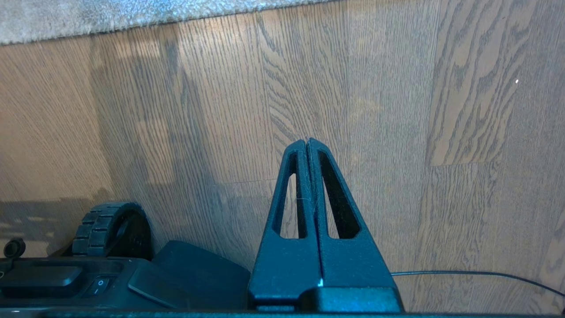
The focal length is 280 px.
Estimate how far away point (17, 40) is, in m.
0.42
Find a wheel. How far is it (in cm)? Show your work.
Location: (114, 231)
Endpoints: (78, 227), (150, 231)
Span in pixels = sqrt((150 - 78)**2 + (231 - 227)**2) = 72 px
Real span ~ 12.8 cm
Depth = focal length * real span / span in pixels = 280 * 12.8 / 72 = 49.8 cm
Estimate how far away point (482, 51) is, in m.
0.40
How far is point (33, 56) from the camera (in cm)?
43.6
